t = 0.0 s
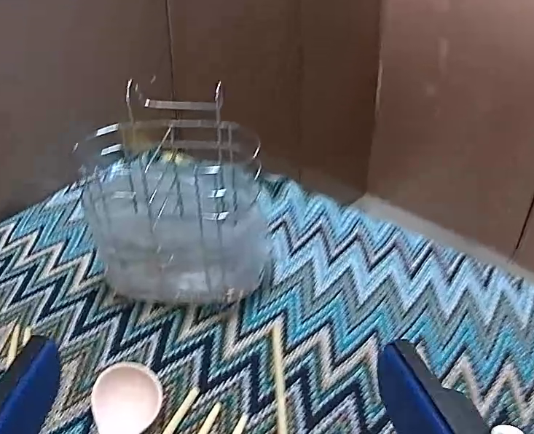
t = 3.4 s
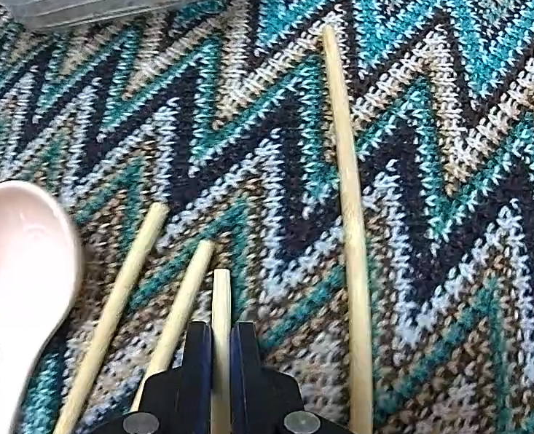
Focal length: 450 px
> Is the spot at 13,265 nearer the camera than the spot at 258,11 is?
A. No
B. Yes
B.
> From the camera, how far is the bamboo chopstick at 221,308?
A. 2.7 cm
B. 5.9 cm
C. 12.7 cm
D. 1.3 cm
C.
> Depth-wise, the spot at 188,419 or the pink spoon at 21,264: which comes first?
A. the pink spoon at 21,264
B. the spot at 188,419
B.
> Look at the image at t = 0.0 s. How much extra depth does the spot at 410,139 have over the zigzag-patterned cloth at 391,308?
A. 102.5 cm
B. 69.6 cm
B.
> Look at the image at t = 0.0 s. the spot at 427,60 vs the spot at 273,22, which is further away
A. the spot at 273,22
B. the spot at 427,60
B.
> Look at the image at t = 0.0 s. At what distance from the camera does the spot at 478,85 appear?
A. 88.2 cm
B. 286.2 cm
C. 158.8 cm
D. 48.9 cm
A.
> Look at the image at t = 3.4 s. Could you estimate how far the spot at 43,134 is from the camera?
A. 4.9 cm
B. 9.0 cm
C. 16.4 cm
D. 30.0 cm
C.
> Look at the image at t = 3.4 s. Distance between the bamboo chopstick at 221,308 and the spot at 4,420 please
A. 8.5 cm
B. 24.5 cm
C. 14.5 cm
A.
